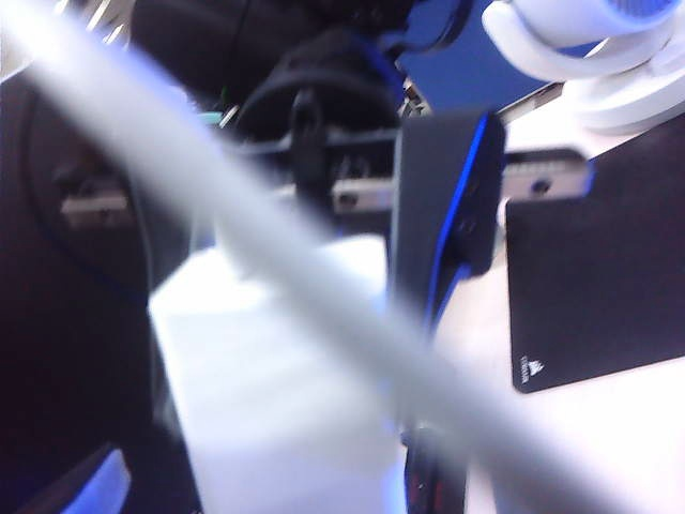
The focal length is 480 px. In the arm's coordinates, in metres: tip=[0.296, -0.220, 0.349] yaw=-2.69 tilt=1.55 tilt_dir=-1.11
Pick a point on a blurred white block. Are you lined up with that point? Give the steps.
Blurred white block: at (279, 375)
Spot straight below the gripper: (304, 452)
Offset right in the picture ≈ 0.009 m, after correcting for the viewing angle (in raw pixels, the point is left of the landing spot)
Offset up in the picture ≈ 0.002 m
Picture right, in the arm's axes = (cos(yaw), sin(yaw)) = (cos(-2.69), sin(-2.69)) = (-0.900, -0.436)
Picture up, in the arm's axes = (-sin(yaw), cos(yaw)) = (0.436, -0.900)
Move = offset right * picture right + offset up * picture up = 0.009 * (-0.900, -0.436) + 0.002 * (0.436, -0.900) = (-0.007, -0.006) m
Goal = tip + move = (0.296, -0.220) + (-0.007, -0.006) = (0.289, -0.226) m
Distance to move = sqrt((-0.007)^2 + (-0.006)^2) = 0.009 m
Lined up (within 0.02 m)? 0.009 < 0.02, so yes
